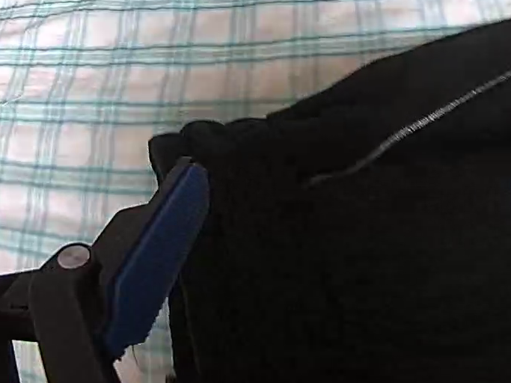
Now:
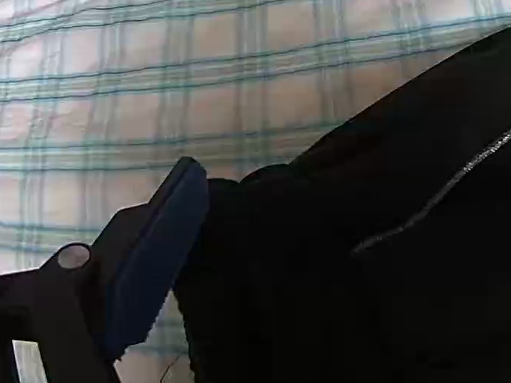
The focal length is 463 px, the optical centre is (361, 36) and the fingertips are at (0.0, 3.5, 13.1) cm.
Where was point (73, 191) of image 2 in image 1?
[85, 139]
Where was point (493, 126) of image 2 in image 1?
[427, 104]
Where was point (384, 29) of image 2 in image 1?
[348, 31]
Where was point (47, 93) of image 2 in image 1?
[69, 61]
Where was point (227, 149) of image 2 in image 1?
[215, 111]
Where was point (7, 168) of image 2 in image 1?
[28, 119]
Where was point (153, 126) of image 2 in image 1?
[157, 92]
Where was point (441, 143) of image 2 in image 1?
[381, 113]
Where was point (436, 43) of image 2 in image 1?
[388, 44]
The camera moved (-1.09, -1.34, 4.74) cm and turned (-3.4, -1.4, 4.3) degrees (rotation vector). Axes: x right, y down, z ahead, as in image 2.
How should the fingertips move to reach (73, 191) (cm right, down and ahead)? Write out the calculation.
Match in image 1: (85, 139)
Lens distortion: too large to triangulate
Depth ≈ 15.0 cm
Right of the camera ≈ -11.4 cm
Down from the camera ≈ 6.2 cm
From the fingertips = (right, down, depth) − fingertips = (-11.4, 6.2, 15.0) − (0.0, 3.5, 13.1) = (-11.4, 2.7, 1.9) cm
Between the fingers? no
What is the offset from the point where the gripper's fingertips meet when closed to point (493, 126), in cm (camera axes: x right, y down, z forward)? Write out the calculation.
Match in image 1: (427, 104)
Lens distortion: small
Without the rotation = (427, 104) rotated by (3.4, 1.4, -4.3) degrees = (442, 71)
Shift in y = 71 − 126 = -55 px
Pixels from centre = 71 − 36 = 35 px
Depth = (focal length × move down − pixels from centre × move ahead) ÷ shift = (463 × (-1.34) − 35 × 4.74) ÷ (-55) = (-620.42 − 165.9) ÷ (-55) = -786.32 ÷ (-55) = 14.3 cm
Right of the camera ≈ 4.2 cm
Down from the camera ≈ 2.9 cm
From the fingertips = (right, down, depth) − fingertips = (4.2, 2.9, 14.3) − (0.0, 3.5, 13.1) = (4.2, -0.6, 1.2) cm
Between the fingers? maybe
